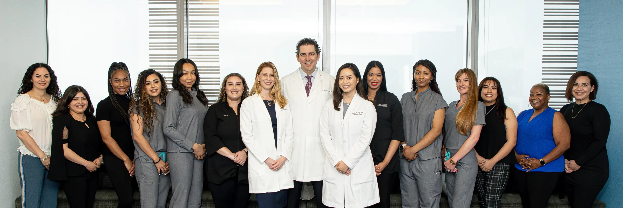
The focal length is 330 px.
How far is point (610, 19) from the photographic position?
134 inches

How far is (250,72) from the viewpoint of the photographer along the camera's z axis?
405 cm

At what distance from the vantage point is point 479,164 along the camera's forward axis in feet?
9.46

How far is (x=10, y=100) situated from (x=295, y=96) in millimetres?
2918

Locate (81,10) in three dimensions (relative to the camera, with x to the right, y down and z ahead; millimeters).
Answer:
(-2789, -1128, 3957)

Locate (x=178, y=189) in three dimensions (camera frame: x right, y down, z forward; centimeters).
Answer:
(-111, 71, 272)

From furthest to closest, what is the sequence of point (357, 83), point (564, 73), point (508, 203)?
point (564, 73) → point (508, 203) → point (357, 83)

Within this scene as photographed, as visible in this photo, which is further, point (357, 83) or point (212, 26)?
point (212, 26)

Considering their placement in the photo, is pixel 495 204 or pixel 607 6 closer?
pixel 495 204

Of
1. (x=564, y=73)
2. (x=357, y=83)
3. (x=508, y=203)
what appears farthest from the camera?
(x=564, y=73)

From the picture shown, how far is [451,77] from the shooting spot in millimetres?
4059

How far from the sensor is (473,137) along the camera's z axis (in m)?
2.70

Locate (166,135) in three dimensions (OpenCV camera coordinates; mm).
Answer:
(-1196, 256, 2699)

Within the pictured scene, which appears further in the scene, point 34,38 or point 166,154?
point 34,38

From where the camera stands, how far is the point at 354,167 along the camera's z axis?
8.20 feet

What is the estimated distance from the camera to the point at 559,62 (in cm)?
392

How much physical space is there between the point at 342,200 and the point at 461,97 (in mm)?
1399

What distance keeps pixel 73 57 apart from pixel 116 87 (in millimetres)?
1622

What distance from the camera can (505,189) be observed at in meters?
3.45

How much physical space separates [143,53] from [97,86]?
2.30 feet

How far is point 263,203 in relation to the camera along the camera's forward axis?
2.63m

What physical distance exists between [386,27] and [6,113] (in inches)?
165

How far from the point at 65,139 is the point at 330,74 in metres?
2.78
